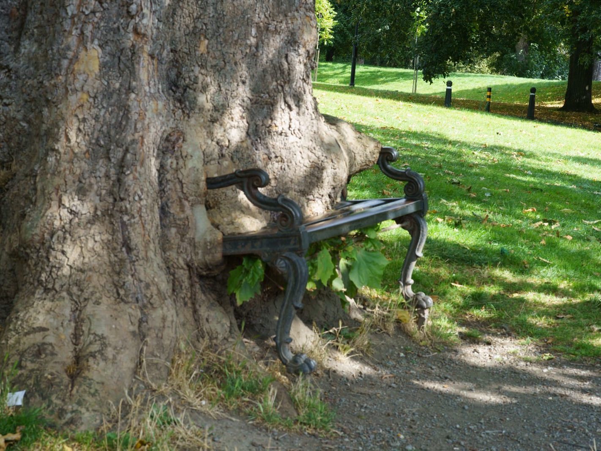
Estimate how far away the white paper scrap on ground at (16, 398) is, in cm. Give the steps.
Opposite edges: (6, 398), (23, 398)
Actual span ≈ 7.5 cm
Span in the image = 23 - 6 = 17 px
Focal length ≈ 700 px
Distance = focal length × actual span / span in the image = 700 × 7.5 / 17 = 308.8 cm
